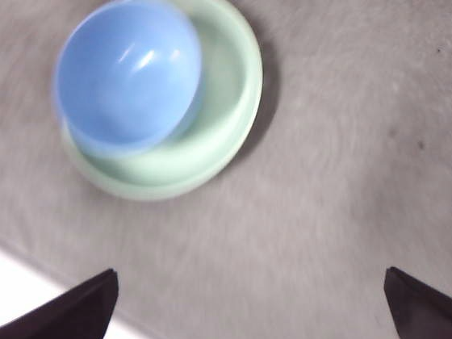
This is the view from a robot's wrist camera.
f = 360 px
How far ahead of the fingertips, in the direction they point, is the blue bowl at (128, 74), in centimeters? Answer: 27.0
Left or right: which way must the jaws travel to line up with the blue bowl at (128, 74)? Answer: left
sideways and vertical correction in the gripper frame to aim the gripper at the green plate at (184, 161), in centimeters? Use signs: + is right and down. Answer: [-6.2, 2.3]
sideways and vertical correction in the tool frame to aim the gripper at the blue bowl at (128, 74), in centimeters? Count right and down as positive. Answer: [-11.9, -5.1]
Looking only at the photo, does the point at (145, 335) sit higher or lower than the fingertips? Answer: lower
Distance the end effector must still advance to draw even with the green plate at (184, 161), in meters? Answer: 0.221
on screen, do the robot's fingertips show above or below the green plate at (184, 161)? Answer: below
